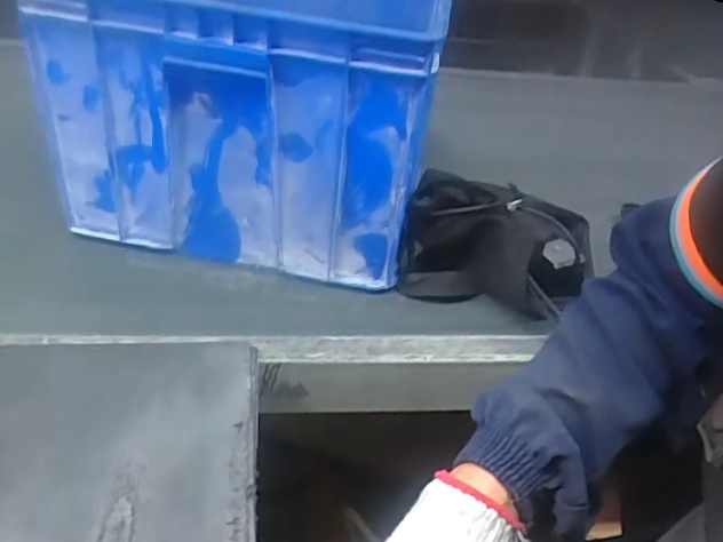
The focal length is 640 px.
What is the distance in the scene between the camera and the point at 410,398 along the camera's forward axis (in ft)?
2.066

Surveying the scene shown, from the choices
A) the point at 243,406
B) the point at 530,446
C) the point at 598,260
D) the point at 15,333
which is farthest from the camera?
the point at 598,260

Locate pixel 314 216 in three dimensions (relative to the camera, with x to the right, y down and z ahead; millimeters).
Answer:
(-47, -54, 637)

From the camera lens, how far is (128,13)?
499 mm

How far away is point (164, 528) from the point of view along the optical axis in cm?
45.0

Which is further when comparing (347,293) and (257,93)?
(347,293)

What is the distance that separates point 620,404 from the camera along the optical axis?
1.144 ft

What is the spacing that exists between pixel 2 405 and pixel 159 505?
0.163 metres

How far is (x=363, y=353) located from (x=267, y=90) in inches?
10.00

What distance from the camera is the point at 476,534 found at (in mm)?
314

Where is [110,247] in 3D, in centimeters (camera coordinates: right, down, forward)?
(-27.0, -2.5, 68.9)

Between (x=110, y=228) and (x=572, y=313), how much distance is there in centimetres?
49.7

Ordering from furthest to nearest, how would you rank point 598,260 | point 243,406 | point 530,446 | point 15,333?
point 598,260 → point 15,333 → point 243,406 → point 530,446

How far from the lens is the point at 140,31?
20.11 inches

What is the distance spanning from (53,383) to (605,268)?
0.637 metres

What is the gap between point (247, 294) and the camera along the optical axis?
26.23 inches

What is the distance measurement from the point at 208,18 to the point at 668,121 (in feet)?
1.939

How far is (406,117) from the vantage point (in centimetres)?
55.4

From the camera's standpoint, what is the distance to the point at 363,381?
0.613 meters

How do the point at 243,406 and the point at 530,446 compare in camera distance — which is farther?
the point at 243,406

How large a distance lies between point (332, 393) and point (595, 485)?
31.0cm

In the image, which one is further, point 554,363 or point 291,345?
point 291,345

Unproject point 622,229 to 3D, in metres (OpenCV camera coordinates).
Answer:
(0.164, -0.026, 0.401)
